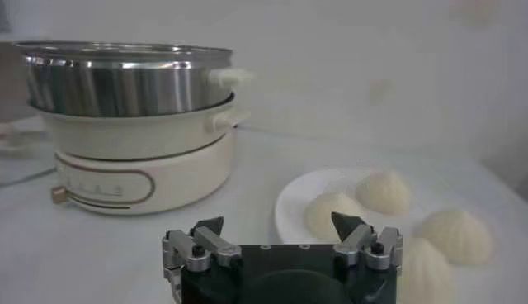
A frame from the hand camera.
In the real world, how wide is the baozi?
That'd be about 8.6 centimeters.
